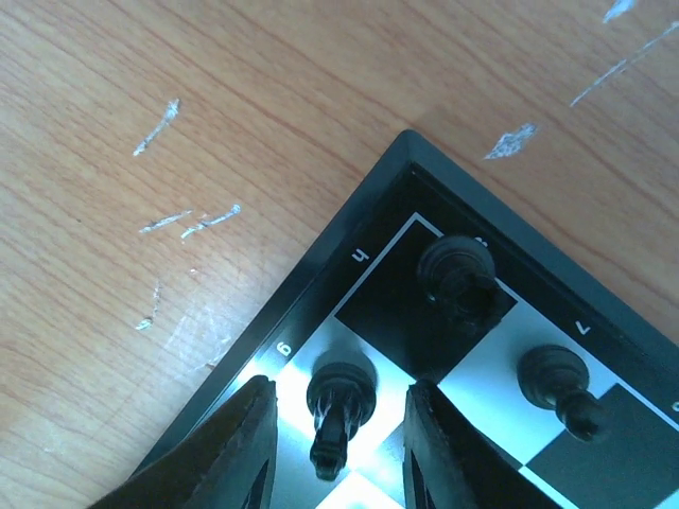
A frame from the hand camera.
**Estimate depth: pixel (530, 246). No need to be exact. Don't use digits.**
Ten centimetres

**Camera distance of pixel (331, 94)? No need to be exact. Don't use digits.**
Eleven centimetres

**Estimate the real-world distance between the pawn @ (557, 384) and pixel (255, 217). No need to be exact. Don't use digits.**
Nine centimetres

**I want to know how far the pawn @ (557, 384) is from the camera. No need to be exact. Don't use digits.**
Nine centimetres

**I need to know: is pixel (255, 217) over 5 centimetres from the camera?**
Yes

**Pixel (419, 328) or pixel (194, 287): which one is farther away from the camera?**
Pixel (194, 287)

